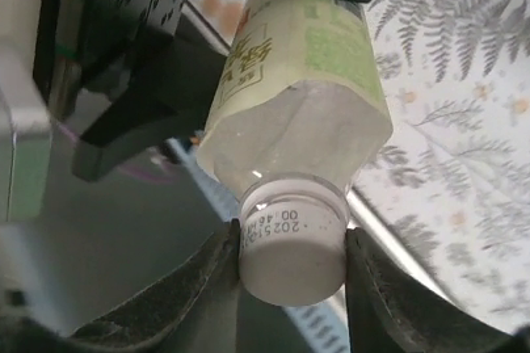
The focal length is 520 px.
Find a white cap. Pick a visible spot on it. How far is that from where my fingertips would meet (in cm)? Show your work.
Where the fingertips would meet: pixel (294, 233), depth ≈ 14.9 cm
White cap: pixel (293, 218), depth ≈ 13.3 cm
Ahead = object depth − fingertip depth = 13.3 − 14.9 = -1.6 cm
Right of the fingertips ≈ 0.0 cm
Down from the fingertips ≈ -0.6 cm
Total distance = √(ahead² + right² + down²) = √((-1.6)² + 0.0² + (-0.6)²) = 1.7 cm
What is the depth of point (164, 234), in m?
0.60
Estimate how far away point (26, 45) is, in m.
0.16
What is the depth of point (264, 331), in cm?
50.5
